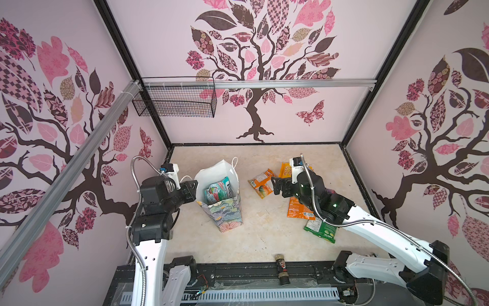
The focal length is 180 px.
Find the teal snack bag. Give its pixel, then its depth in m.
(221, 191), 0.889 m
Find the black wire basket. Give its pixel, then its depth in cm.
(162, 95), 95.6 cm
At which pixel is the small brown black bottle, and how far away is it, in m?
(280, 258), 0.767 m
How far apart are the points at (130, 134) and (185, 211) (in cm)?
44.8
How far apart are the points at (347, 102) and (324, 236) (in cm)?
76.6
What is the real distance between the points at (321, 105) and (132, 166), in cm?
100.9
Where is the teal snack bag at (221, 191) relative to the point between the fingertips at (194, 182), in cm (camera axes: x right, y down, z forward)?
7.9, 6.6, 18.1
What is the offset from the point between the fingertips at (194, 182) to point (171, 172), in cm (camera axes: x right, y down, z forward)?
-4.3, -4.2, -10.1
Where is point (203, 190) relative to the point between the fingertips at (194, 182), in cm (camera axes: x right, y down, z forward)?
0.6, 5.2, 12.5
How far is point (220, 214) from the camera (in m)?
0.74
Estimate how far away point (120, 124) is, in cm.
80.1
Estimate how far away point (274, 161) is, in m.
1.15
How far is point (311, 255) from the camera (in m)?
0.81
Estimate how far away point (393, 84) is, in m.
0.88
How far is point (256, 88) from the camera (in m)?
0.99
